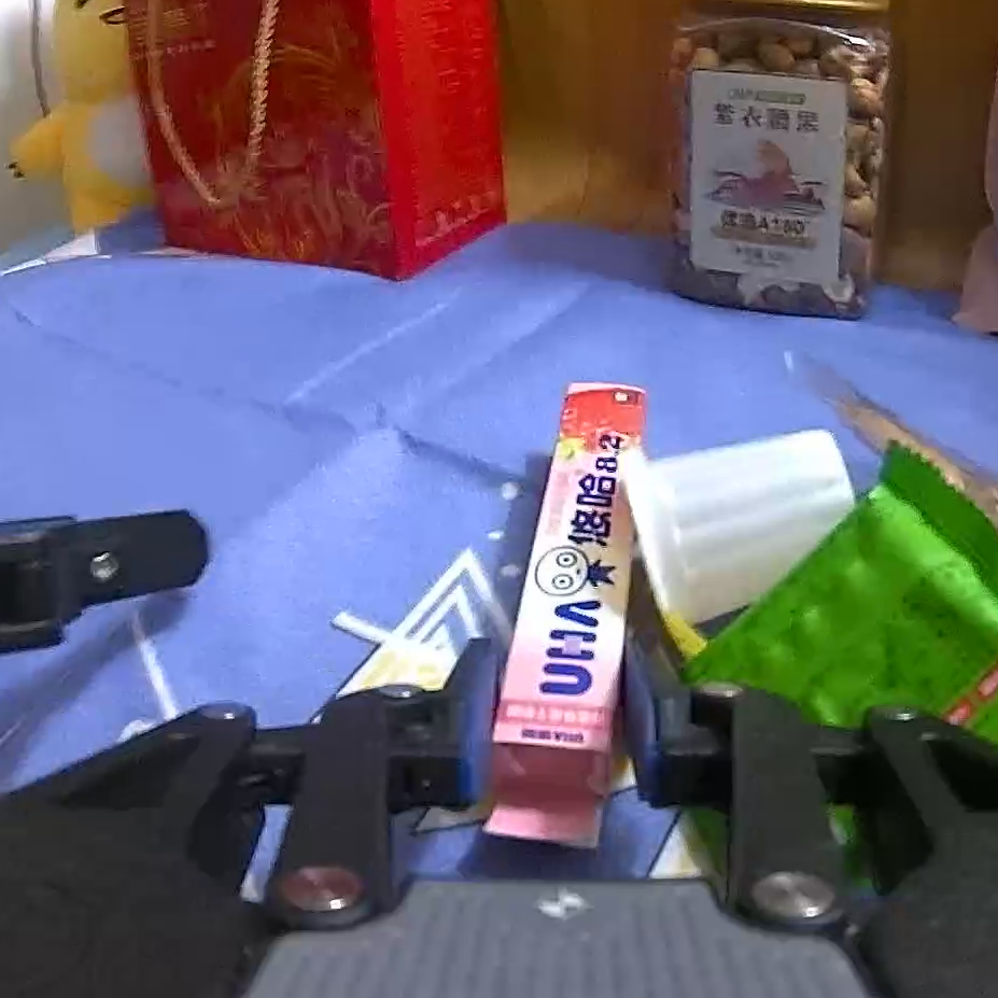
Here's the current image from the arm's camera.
camera depth of the green snack packet at (914,609): 5.0 inches
width across the pink snack bag at (567,643): 0.8 inches
the red gift box or the pink snack bag at (567,643) in front: The pink snack bag
3D dist the gold-lidded nut jar at (783,51) to the red gift box at (317,74): 8.5 inches
the gold-lidded nut jar distance to camera: 10.9 inches
